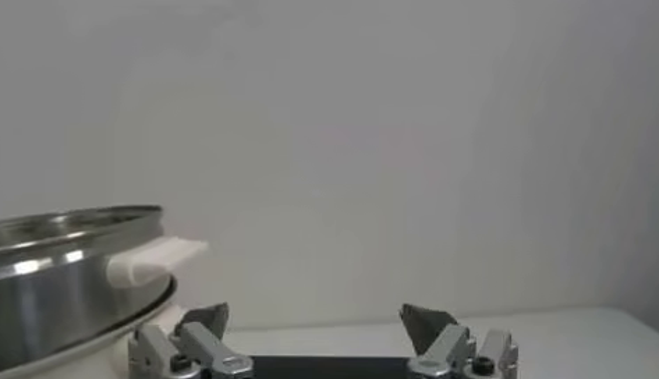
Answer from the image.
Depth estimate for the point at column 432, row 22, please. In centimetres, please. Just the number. 61.8
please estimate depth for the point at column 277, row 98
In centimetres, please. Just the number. 63.7
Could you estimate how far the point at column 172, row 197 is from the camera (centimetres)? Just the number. 66.3
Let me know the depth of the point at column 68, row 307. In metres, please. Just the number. 0.280
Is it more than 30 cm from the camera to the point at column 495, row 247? Yes.
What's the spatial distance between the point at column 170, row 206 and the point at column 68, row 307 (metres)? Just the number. 0.393
